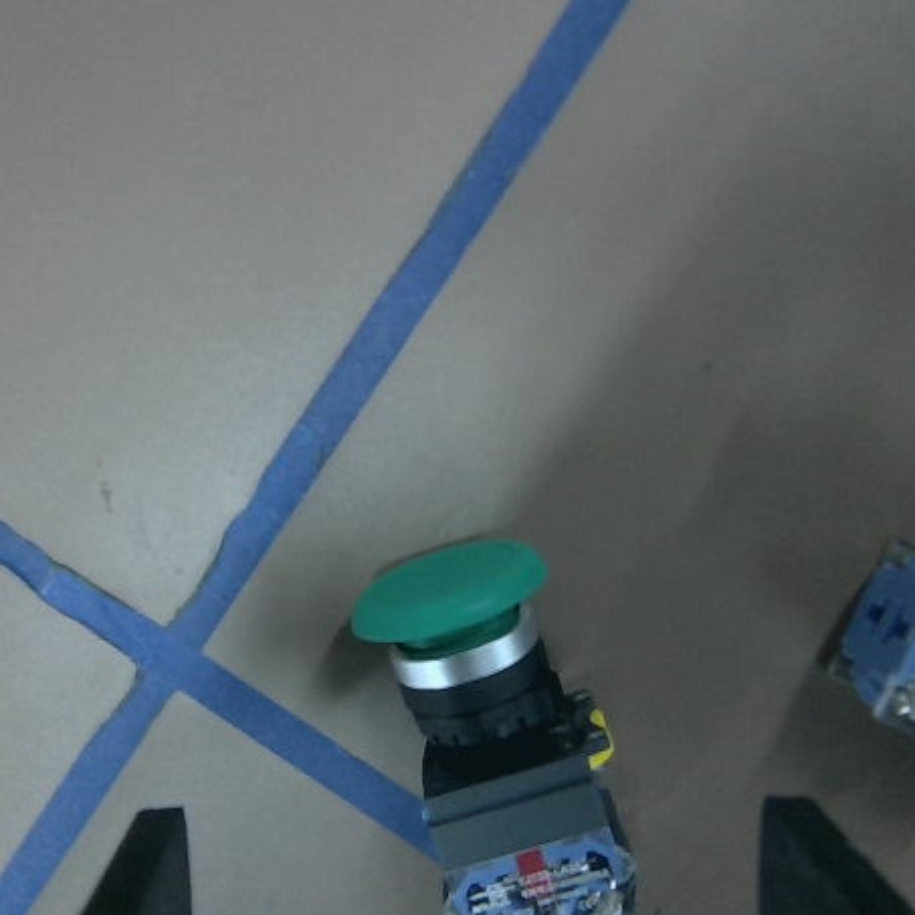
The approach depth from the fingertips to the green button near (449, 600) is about 0.012 m.
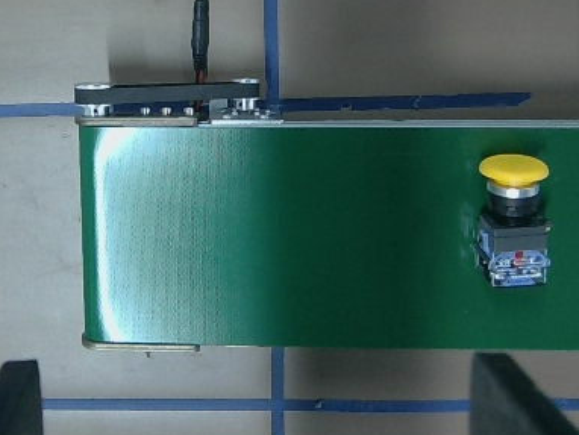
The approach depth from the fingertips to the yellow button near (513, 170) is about 0.275 m.
